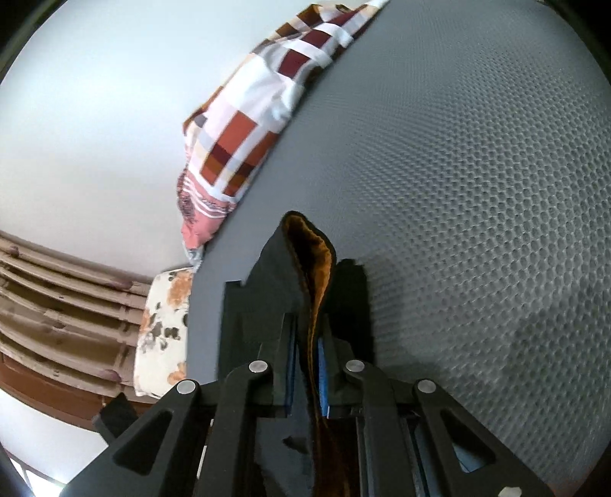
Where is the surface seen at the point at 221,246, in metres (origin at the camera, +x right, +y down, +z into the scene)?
(-0.206, -0.031, 0.562)

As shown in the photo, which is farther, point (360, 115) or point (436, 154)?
point (360, 115)

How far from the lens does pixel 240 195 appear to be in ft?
1.54

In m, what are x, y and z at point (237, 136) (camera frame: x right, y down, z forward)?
(-0.118, -0.219, 0.368)

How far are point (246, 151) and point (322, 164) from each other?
8.04 inches

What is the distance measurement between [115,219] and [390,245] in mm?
1032

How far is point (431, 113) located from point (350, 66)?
195 mm

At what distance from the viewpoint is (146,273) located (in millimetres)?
1133

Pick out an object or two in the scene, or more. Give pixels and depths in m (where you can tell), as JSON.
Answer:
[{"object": "floral pillow", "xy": [160, 337], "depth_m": 0.823}, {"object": "pants", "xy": [302, 268]}]

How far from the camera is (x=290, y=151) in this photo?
1.101 ft

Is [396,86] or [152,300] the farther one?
[152,300]

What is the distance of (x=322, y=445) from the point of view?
8.3cm

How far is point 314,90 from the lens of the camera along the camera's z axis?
1.033ft

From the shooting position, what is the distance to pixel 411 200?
14.4cm

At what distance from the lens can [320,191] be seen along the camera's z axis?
0.24m

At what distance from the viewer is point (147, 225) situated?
804mm

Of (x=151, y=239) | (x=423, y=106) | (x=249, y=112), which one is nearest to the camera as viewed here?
(x=423, y=106)

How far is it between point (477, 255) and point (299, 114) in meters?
0.35
